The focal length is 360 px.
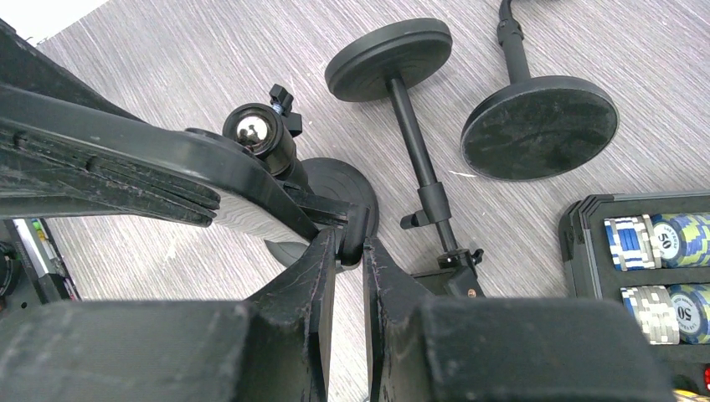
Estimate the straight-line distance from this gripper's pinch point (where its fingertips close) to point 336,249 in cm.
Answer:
1.7

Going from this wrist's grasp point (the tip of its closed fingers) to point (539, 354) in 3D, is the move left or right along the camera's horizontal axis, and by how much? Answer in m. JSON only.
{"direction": "right", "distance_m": 0.019}

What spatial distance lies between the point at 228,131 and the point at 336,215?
6.3 cm

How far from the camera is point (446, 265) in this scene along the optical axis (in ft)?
0.993

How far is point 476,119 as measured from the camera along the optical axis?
270mm

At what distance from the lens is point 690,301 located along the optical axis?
0.247 metres

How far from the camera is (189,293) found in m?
0.345

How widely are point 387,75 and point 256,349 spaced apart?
0.288 m

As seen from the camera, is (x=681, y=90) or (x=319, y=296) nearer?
(x=319, y=296)

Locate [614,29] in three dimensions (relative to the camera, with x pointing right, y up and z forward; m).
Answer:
(0.262, 0.175, 0.363)

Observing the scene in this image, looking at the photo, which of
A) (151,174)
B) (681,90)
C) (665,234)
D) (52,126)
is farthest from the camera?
(681,90)

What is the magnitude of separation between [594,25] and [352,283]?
0.357 meters

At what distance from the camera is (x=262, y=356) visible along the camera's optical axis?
0.043 metres

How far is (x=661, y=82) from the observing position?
0.346 metres

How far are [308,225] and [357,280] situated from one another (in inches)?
8.50

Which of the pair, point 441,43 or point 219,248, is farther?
point 219,248

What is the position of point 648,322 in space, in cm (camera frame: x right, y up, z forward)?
(19.7, -8.1, 24.2)

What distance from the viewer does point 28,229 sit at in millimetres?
373

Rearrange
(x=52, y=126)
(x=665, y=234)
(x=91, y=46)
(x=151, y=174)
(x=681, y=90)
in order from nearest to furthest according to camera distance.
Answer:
(x=52, y=126)
(x=151, y=174)
(x=665, y=234)
(x=681, y=90)
(x=91, y=46)

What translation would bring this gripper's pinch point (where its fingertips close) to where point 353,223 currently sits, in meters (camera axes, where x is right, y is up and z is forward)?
(0.002, 0.009, -0.017)

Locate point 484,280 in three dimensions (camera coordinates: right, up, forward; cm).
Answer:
(11.3, -6.9, 32.1)

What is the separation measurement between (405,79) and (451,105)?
0.066 meters

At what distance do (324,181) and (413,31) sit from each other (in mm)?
147

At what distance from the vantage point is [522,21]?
1.231ft

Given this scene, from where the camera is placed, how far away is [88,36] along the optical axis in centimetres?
43.0

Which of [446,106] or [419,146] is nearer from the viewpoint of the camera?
[419,146]

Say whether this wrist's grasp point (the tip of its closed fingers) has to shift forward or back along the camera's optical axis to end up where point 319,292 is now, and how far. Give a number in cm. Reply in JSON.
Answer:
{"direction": "back", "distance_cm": 6.2}
